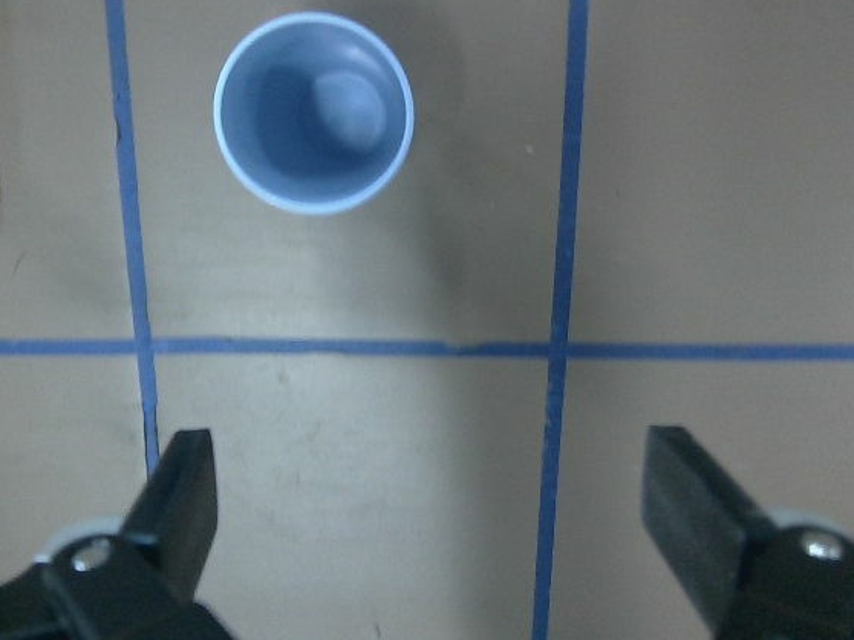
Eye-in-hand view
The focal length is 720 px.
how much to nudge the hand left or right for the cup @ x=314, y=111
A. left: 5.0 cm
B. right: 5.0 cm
A.
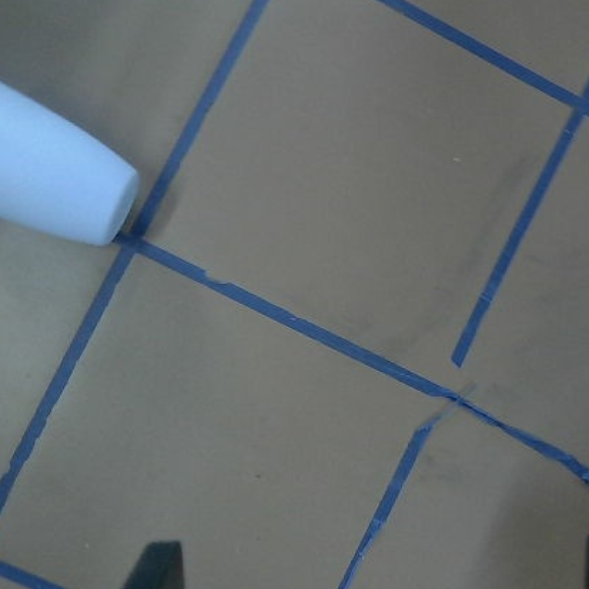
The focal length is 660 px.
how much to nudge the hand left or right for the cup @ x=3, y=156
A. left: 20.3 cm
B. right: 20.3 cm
A.
